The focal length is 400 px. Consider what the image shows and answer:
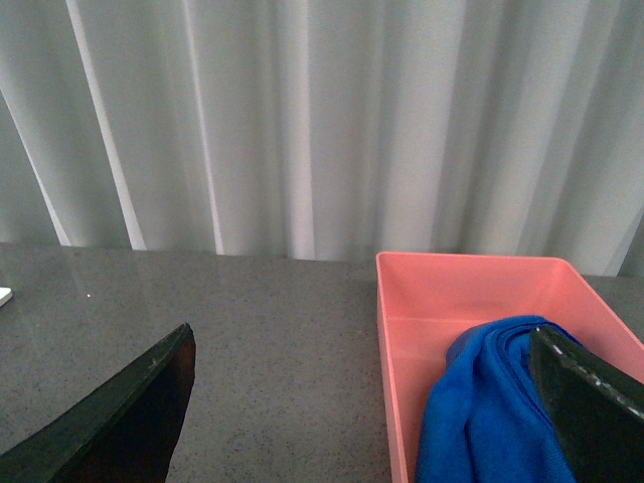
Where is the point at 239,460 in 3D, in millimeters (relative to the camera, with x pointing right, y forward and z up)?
(-78, 378, -203)

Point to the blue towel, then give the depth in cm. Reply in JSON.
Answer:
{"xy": [493, 404], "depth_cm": 37.9}

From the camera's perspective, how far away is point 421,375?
467mm

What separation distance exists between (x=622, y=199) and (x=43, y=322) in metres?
0.851

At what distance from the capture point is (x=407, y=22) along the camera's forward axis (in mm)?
516

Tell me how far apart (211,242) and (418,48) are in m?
0.465

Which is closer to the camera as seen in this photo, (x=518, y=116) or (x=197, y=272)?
(x=518, y=116)

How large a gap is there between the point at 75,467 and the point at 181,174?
68.2cm

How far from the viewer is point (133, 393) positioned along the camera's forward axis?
0.074 meters

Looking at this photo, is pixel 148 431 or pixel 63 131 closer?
pixel 148 431

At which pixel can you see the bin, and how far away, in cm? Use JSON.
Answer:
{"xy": [473, 292], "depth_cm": 53.9}

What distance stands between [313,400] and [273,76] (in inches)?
17.67

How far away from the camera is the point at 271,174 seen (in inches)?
26.66

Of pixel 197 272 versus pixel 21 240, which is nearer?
pixel 197 272

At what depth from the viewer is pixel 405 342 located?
51.6cm

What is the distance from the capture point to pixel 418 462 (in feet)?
1.095

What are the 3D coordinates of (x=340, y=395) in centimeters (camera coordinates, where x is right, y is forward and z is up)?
(2.0, 44.5, -16.6)

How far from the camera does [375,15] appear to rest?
1.719 ft

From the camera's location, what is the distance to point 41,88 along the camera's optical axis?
602 mm
